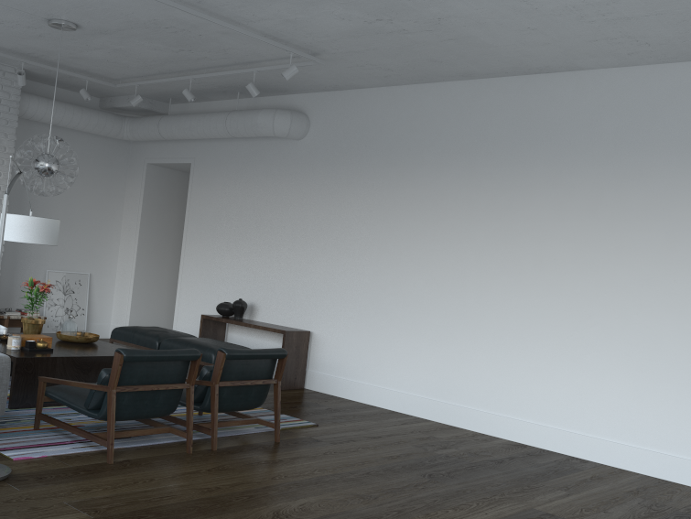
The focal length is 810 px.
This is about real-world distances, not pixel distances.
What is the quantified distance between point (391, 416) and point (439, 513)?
2943mm

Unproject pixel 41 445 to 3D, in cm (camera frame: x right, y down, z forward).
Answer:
(-193, 118, 508)

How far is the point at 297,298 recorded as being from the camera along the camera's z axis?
350 inches

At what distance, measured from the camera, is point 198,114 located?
378 inches

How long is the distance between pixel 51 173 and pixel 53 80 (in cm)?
339

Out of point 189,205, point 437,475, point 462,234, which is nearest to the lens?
point 437,475

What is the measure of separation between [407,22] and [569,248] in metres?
2.36

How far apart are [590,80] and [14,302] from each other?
7.20 metres

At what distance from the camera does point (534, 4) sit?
5463 millimetres

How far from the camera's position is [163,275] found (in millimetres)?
11213

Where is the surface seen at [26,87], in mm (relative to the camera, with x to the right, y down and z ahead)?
(-3956, -2138, 9850)

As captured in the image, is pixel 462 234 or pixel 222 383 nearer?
pixel 222 383

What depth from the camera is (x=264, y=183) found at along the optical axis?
368 inches

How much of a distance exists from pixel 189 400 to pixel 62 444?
0.85 m

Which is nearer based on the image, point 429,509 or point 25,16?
point 429,509

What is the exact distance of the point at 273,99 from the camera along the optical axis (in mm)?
9374

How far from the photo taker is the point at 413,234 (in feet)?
26.2

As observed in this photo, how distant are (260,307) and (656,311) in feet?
14.4

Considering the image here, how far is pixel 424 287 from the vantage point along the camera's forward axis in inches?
309

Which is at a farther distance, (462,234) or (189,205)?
(189,205)

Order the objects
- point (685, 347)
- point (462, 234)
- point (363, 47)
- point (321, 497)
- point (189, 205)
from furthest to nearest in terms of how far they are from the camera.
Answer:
point (189, 205)
point (462, 234)
point (363, 47)
point (685, 347)
point (321, 497)

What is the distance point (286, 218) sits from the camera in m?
9.09

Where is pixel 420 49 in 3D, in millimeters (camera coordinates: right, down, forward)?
(628, -1761, 6835)
